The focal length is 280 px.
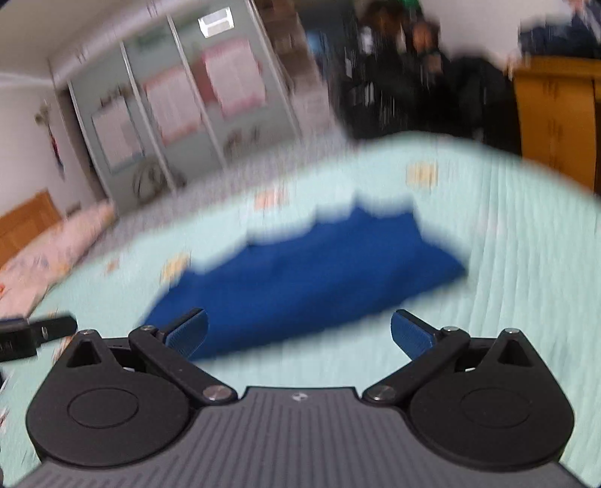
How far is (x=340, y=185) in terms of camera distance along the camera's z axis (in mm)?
663

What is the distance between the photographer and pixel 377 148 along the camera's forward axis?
83.8cm

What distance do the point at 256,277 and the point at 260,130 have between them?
7.528 ft

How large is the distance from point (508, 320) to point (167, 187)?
2820 mm

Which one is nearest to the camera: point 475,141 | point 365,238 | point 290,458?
point 290,458

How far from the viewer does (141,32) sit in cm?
177.1

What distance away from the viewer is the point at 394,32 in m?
0.841

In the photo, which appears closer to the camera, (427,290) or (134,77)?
(427,290)

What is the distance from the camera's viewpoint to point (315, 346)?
276mm

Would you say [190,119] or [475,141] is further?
[190,119]

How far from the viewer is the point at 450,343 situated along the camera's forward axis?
0.075 m

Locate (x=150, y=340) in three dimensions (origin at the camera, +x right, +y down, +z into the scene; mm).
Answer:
(-48, 32, 77)

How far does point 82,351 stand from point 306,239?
16.64 inches

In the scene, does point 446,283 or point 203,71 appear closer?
point 446,283

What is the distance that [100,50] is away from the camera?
1.731 meters

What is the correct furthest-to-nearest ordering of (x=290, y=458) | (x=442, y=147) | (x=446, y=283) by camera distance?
(x=442, y=147) > (x=446, y=283) > (x=290, y=458)

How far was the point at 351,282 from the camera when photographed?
0.343 meters

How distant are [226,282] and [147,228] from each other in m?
0.769

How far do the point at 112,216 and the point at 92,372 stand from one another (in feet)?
6.191

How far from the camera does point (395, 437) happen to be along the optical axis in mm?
41

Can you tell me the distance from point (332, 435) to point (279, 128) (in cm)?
264.1

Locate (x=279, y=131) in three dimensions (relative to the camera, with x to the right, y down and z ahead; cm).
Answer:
(-20.0, -101.6, 246.1)

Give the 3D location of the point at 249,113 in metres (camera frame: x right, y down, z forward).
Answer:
(-0.469, -1.166, 2.341)
